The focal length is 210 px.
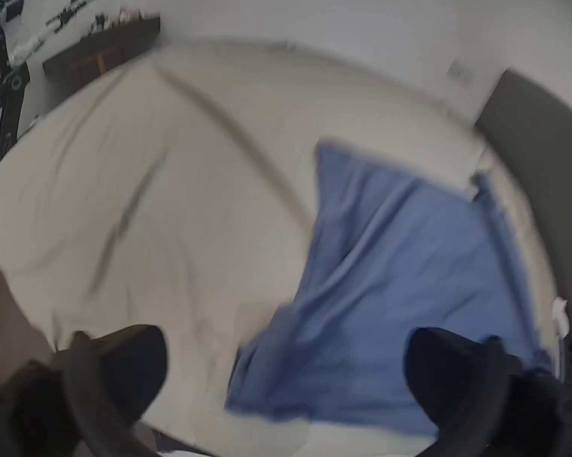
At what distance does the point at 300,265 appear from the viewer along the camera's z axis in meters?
0.25

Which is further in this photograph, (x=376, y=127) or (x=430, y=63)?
(x=430, y=63)

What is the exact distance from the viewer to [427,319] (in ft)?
0.74

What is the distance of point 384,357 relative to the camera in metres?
0.20

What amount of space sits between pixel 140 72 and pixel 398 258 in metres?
1.05

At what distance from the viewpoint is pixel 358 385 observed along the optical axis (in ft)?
0.58

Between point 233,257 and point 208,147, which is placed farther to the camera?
point 208,147

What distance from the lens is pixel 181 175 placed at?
29.5 cm

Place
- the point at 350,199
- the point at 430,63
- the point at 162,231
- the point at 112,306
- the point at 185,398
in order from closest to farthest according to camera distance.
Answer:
the point at 185,398
the point at 112,306
the point at 162,231
the point at 350,199
the point at 430,63

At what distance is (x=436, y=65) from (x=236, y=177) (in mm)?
1353

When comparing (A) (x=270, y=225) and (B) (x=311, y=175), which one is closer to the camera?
(A) (x=270, y=225)

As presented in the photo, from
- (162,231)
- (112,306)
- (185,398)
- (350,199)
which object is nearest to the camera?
(185,398)

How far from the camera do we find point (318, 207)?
0.982 feet

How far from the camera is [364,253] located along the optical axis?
0.27 m

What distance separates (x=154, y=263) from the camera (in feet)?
0.72

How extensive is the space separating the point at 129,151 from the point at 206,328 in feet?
1.11

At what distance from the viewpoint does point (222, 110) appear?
417 mm

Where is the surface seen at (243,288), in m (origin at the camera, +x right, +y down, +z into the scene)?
(-0.046, 0.065, 0.224)

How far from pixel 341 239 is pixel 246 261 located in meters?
0.12

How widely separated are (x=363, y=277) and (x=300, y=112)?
404 millimetres

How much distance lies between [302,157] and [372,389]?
0.35m

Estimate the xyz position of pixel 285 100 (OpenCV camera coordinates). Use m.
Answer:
(-0.003, -0.331, 0.491)

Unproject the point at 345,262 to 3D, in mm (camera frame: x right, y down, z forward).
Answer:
(71, 41, 249)
